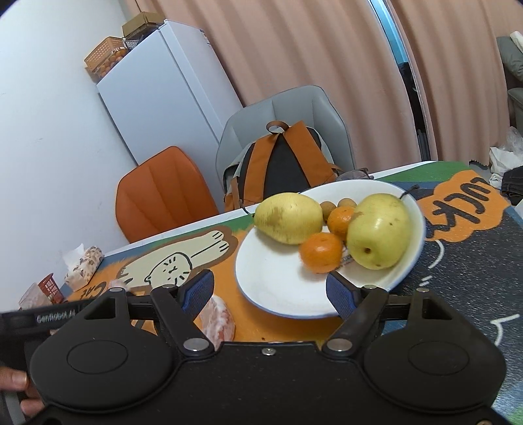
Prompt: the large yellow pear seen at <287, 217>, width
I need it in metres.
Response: 0.081 metres

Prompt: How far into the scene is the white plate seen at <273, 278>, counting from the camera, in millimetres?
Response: 261 millimetres

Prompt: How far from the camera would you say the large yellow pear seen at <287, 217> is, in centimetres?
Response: 26.8 centimetres

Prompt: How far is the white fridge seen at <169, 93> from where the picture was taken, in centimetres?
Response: 92.9 centimetres

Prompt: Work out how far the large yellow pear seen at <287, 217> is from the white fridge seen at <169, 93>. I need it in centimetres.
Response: 97.6 centimetres

